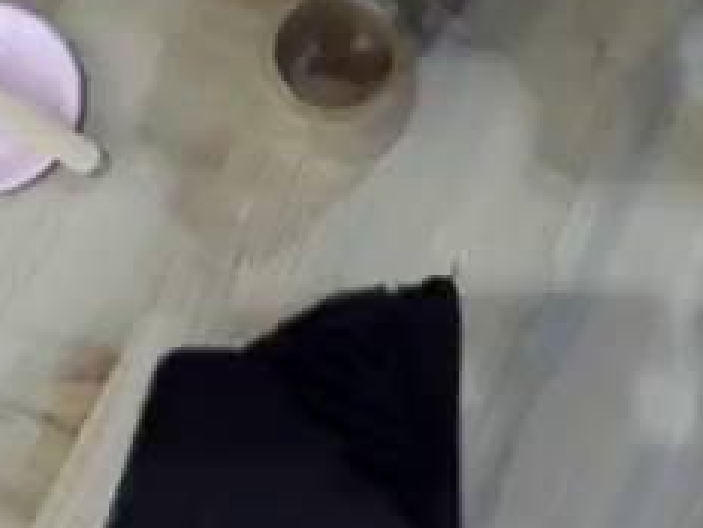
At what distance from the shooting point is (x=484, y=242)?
0.443m

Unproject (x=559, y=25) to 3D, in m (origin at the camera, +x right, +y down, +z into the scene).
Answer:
(0.088, -0.100, 0.452)

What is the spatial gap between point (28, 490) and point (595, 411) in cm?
22.2

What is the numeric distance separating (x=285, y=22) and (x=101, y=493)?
19.3 centimetres

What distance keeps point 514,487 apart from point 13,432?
0.640 ft

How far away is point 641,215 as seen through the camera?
0.441 meters

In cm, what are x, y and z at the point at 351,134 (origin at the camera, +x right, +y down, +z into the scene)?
(0.1, -4.8, 40.8)

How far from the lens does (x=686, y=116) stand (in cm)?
44.5

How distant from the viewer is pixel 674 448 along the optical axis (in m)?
0.428

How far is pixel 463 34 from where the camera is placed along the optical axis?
454mm

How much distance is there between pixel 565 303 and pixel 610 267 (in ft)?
0.079

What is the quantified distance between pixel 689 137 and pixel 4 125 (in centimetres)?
27.7

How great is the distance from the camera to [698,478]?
1.399 ft

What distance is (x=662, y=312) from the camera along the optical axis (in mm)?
436

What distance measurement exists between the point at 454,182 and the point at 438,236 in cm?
2.3

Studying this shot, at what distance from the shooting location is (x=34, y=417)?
443 millimetres

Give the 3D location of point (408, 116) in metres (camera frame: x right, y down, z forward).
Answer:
(0.024, -0.060, 0.440)

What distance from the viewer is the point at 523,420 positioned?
0.433m
